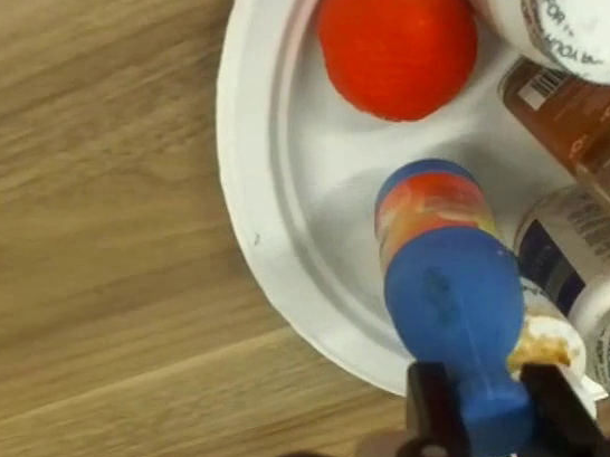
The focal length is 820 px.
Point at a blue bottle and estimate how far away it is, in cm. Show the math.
Position in the image: (451, 269)
Edges: (392, 318), (522, 302)
Span in pixels = sqrt((522 - 392)**2 + (318 - 302)**2) = 131 px
Real span ~ 3.0 cm
Distance = focal length * real span / span in pixels = 820 * 3.0 / 131 = 18.8 cm
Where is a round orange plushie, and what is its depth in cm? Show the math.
Position in the image: (397, 31)
Edges: (325, 58), (474, 20)
Span in pixels = sqrt((474 - 325)**2 + (58 - 20)**2) = 154 px
Real span ~ 4.2 cm
Distance = focal length * real span / span in pixels = 820 * 4.2 / 154 = 22.4 cm
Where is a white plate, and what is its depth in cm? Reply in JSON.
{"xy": [307, 154], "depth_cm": 26.5}
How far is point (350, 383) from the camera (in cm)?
32.3
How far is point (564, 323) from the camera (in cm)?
22.5
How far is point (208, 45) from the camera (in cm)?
25.1
